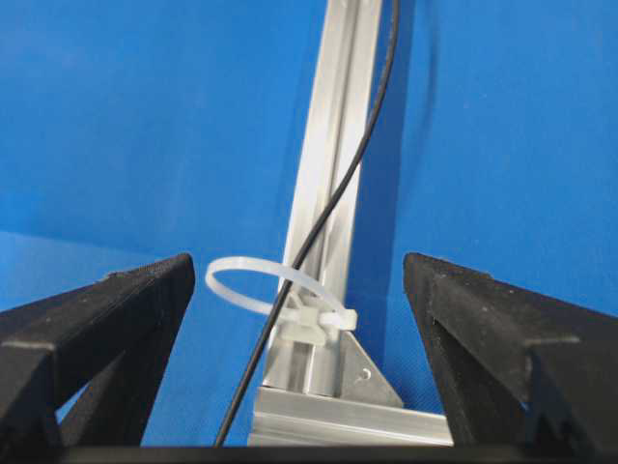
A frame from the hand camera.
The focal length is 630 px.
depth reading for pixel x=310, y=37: 0.367 metres
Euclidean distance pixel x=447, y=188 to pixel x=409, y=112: 0.051 metres
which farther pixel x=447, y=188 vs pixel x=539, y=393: pixel x=447, y=188
